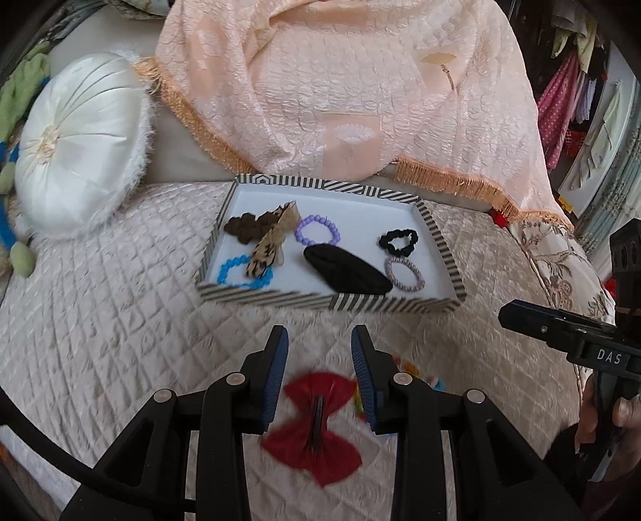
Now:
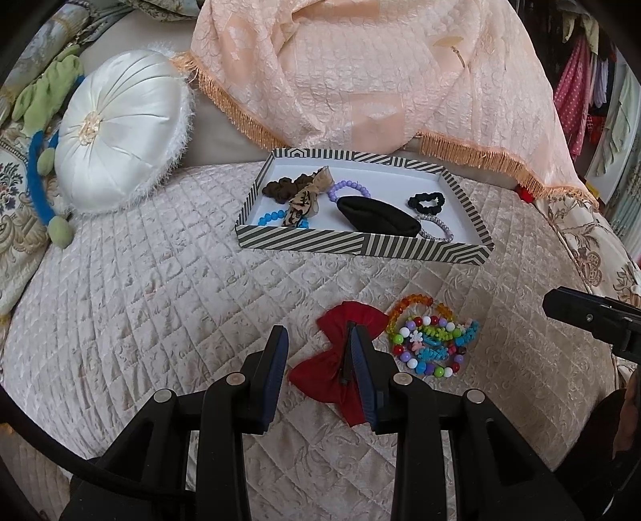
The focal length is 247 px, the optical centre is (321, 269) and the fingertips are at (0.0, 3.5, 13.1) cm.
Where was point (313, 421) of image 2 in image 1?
[287, 482]
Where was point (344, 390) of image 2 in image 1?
[314, 457]
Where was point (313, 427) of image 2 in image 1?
[288, 487]
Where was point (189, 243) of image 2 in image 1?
[149, 290]
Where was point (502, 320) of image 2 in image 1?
[468, 372]
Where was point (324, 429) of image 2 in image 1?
[298, 489]
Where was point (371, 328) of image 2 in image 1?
[339, 397]
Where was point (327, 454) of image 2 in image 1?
[303, 508]
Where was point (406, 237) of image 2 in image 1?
[377, 295]
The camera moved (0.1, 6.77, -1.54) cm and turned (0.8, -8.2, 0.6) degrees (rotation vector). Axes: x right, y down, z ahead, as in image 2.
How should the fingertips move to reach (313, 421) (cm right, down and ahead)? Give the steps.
Match in image 1: (287, 482)
Lens distortion: too large to triangulate
Estimated depth ≈ 16.8 cm
Right of the camera ≈ -0.6 cm
Down from the camera ≈ 12.0 cm
Offset = (right, down, depth) − fingertips = (-0.6, 12.0, 16.8) − (0.0, 3.5, 13.1) = (-0.6, 8.5, 3.7) cm
Would the fingertips close on that exact spot? no
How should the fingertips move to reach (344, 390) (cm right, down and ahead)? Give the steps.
Match in image 1: (314, 457)
Lens distortion: too large to triangulate
Estimated depth ≈ 17.2 cm
Right of the camera ≈ 1.8 cm
Down from the camera ≈ 9.3 cm
Offset = (right, down, depth) − fingertips = (1.8, 9.3, 17.2) − (0.0, 3.5, 13.1) = (1.8, 5.8, 4.1) cm
Would the fingertips close on that exact spot? no
